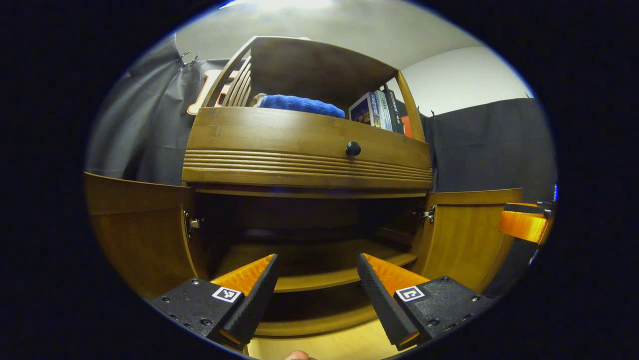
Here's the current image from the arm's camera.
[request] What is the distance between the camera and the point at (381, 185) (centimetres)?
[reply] It's 27.7 centimeters away.
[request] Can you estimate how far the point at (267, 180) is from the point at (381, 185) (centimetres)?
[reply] 19.7 centimeters
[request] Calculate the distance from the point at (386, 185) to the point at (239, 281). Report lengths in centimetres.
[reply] It's about 27.9 centimeters.
